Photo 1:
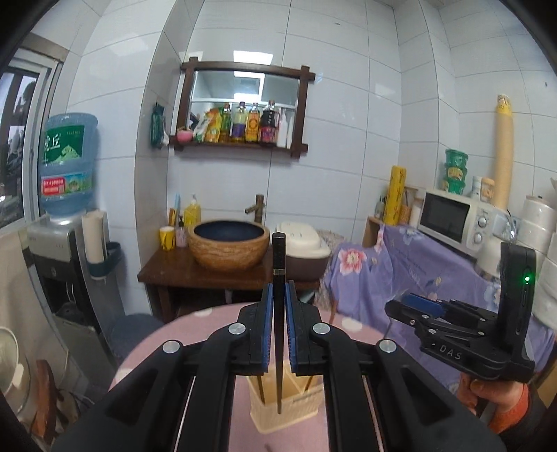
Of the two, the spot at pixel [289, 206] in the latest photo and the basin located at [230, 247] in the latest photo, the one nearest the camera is the basin located at [230, 247] in the latest photo.
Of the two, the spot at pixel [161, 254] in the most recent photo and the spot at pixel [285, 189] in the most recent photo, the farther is the spot at pixel [285, 189] in the most recent photo.
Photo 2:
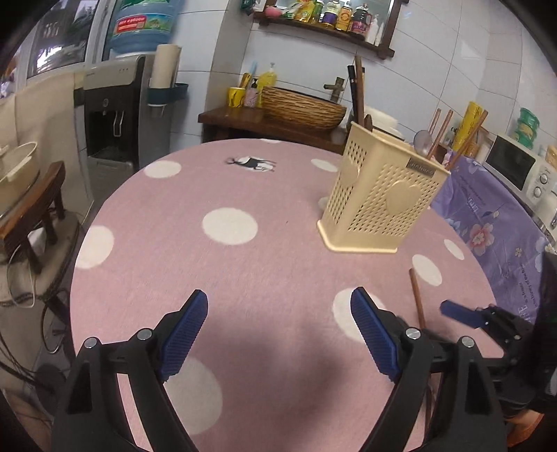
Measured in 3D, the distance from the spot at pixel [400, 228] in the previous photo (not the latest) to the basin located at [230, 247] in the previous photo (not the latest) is 0.90 meters.
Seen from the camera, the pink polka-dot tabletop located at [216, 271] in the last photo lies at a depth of 0.21 meters.
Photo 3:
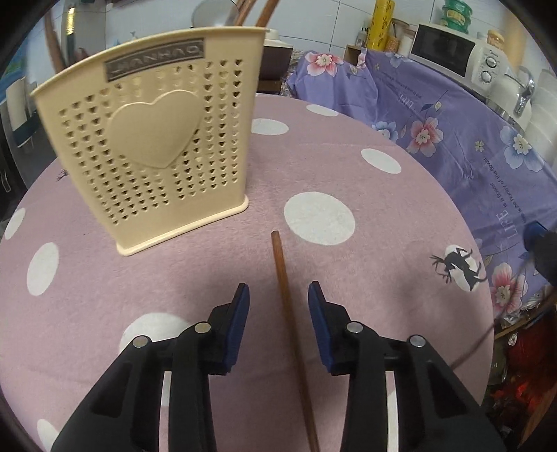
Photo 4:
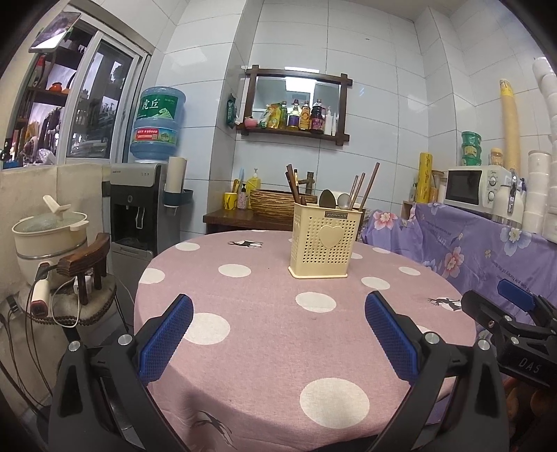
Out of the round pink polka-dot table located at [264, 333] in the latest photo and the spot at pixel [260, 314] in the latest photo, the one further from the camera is the spot at pixel [260, 314] in the latest photo.
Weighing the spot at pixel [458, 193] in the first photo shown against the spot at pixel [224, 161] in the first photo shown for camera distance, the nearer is the spot at pixel [458, 193] in the first photo shown.
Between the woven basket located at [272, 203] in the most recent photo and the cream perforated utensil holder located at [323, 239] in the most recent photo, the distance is 0.66 meters.
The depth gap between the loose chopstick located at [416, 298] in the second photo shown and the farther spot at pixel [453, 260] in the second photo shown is 0.10 meters.
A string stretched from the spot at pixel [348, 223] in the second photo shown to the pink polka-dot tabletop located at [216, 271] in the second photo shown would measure 0.16 meters.
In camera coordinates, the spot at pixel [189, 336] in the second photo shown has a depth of 0.08 meters.
